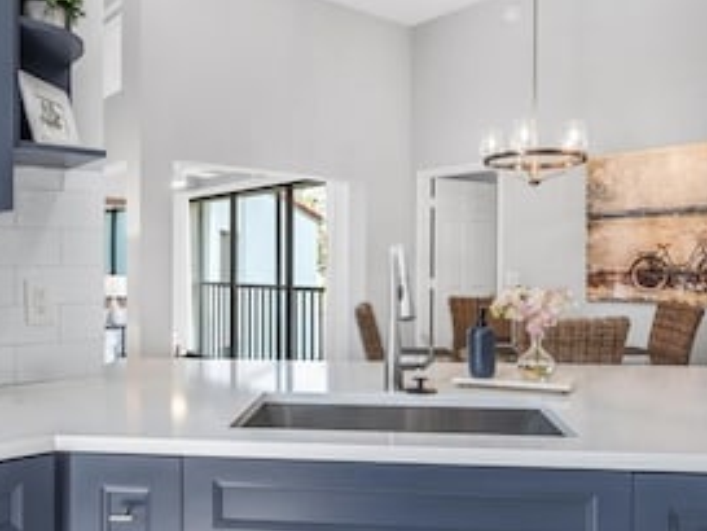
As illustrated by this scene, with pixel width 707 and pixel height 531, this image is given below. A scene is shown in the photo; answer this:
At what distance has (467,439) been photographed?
1.34 m

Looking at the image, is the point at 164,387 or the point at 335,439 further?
the point at 164,387

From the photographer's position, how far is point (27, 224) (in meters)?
1.98

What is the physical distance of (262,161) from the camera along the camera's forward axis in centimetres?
527

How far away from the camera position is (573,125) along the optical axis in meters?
3.91

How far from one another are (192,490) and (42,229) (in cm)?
103

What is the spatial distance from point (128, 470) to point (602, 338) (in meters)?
3.18

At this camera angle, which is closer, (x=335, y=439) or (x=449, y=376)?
(x=335, y=439)

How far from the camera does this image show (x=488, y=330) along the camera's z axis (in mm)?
2017

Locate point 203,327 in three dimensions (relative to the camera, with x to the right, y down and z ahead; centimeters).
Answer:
(-148, 62, 717)

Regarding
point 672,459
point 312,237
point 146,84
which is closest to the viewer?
point 672,459

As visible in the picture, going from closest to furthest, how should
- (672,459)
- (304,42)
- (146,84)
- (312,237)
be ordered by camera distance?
(672,459), (146,84), (304,42), (312,237)

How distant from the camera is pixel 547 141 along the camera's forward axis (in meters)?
5.26

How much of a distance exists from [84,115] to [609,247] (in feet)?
12.3

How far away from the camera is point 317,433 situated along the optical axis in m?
1.38

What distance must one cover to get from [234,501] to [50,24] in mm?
1234

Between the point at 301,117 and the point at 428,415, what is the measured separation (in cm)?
405

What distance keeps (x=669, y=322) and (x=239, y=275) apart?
3825 millimetres

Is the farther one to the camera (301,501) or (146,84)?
(146,84)

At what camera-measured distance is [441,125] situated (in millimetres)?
6085

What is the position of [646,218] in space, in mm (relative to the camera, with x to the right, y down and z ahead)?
(1796, -278, 4744)

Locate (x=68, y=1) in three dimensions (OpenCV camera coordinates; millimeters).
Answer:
(-727, -667, 1885)

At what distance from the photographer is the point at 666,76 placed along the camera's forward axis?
473 cm
